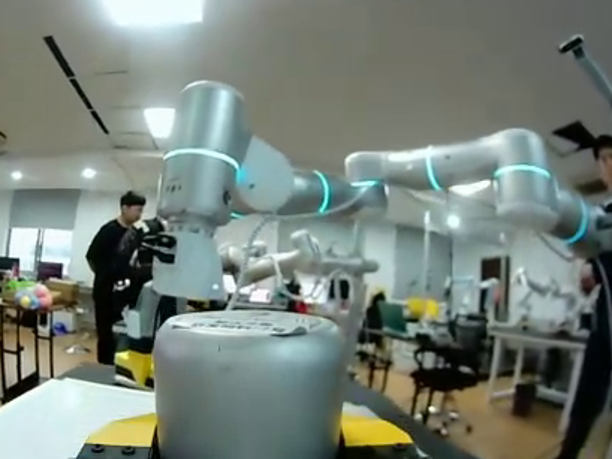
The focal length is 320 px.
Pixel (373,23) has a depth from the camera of 68 inches.
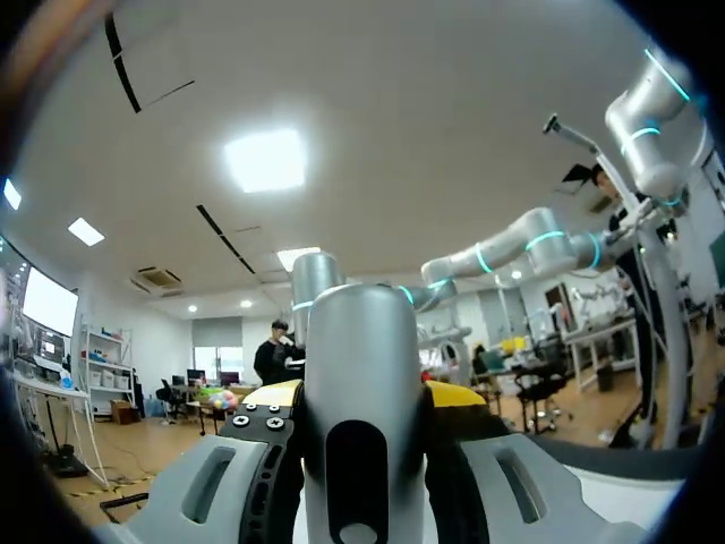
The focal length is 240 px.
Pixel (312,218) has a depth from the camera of 102 inches.
